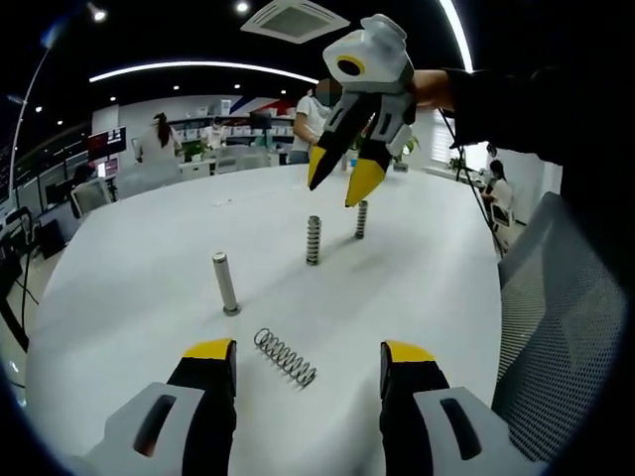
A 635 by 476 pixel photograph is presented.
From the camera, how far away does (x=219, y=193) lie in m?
0.600

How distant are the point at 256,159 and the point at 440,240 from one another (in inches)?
103.04

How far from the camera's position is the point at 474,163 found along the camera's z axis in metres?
2.603

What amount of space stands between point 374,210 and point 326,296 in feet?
1.060

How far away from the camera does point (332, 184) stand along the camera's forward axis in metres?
0.728

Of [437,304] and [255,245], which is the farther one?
[255,245]

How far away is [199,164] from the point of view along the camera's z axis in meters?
2.472

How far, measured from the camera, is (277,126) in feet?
16.954

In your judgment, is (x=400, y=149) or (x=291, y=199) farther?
(x=291, y=199)

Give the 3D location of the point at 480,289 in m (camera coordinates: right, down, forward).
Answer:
(0.218, 0.056, 0.207)

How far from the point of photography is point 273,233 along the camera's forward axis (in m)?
0.335

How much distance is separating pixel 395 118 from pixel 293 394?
240 millimetres

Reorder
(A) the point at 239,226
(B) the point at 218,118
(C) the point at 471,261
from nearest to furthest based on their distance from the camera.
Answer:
1. (C) the point at 471,261
2. (A) the point at 239,226
3. (B) the point at 218,118

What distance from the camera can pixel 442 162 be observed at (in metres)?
3.814

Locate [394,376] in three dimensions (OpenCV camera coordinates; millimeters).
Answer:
(33, 53, 69)

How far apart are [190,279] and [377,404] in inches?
8.85

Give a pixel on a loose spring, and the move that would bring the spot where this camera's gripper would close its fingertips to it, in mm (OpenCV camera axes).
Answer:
(286, 357), offset (-24, 23, 23)

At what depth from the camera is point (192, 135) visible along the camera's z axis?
3874 mm
